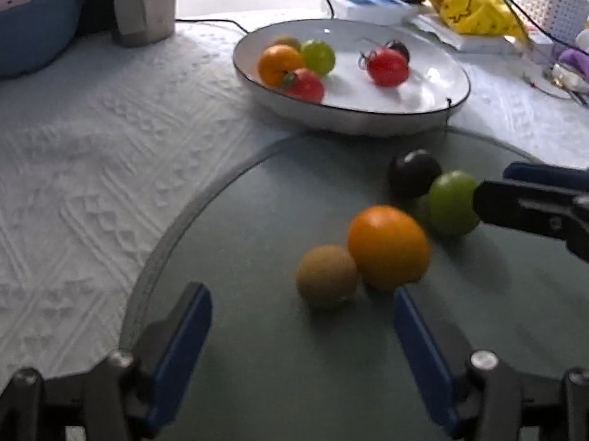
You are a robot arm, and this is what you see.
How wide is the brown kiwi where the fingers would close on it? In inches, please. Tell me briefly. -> The width of the brown kiwi is 0.9 inches.
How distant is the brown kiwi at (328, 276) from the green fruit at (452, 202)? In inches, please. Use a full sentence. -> The distance from the green fruit to the brown kiwi is 2.7 inches.
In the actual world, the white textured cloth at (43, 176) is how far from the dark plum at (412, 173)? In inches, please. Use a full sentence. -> The distance of the white textured cloth from the dark plum is about 8.5 inches.
